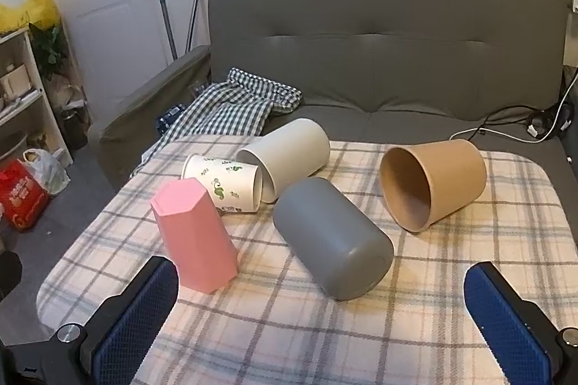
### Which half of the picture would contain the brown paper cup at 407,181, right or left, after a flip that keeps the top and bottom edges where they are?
left

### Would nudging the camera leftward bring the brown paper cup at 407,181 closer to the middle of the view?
no

